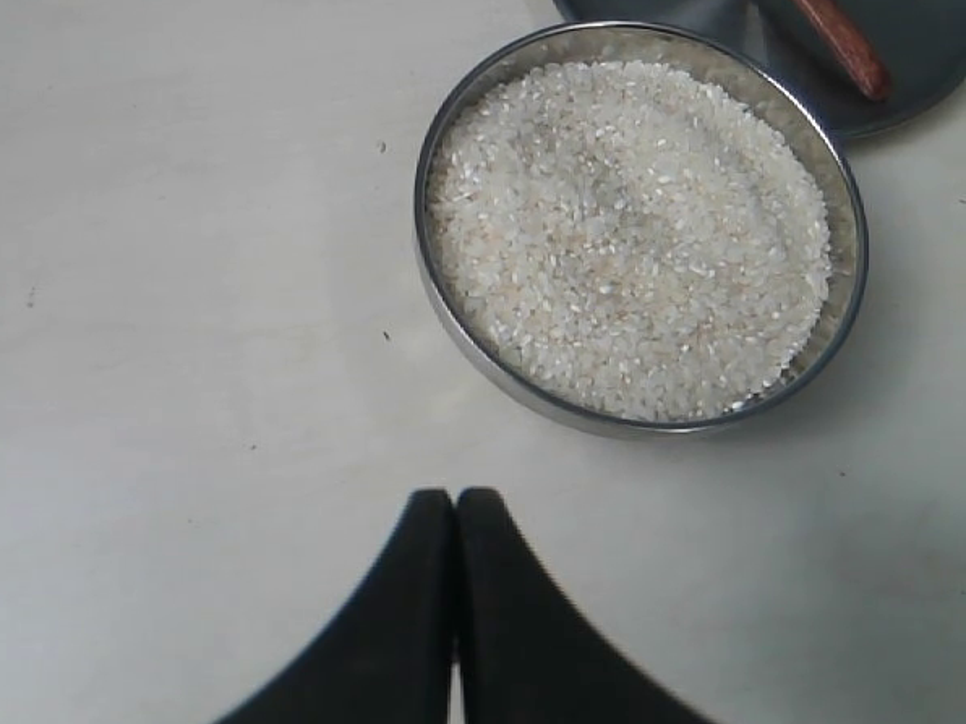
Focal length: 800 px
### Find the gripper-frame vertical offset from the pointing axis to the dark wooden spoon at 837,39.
7.0 cm up

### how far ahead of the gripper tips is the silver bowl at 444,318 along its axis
11.7 cm

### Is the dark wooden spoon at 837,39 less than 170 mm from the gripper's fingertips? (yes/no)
no

